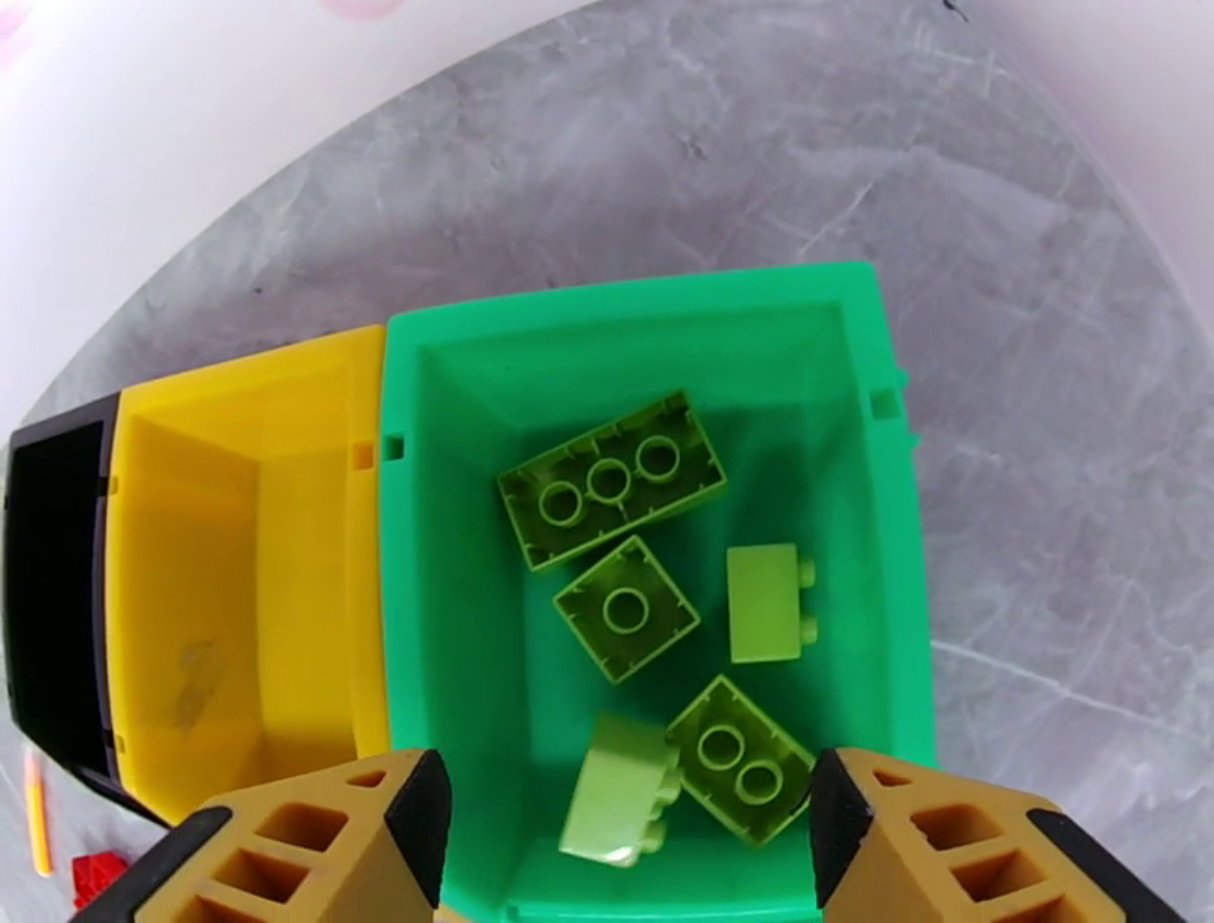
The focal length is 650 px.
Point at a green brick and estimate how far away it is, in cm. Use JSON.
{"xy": [625, 611], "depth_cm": 18.1}
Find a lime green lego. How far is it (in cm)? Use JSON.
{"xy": [744, 767], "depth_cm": 16.6}
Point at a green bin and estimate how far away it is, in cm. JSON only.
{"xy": [782, 357], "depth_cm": 16.3}
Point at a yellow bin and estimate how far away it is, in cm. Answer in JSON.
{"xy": [242, 530], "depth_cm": 22.2}
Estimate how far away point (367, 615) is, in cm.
13.8
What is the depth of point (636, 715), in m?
0.195
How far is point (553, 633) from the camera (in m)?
0.205
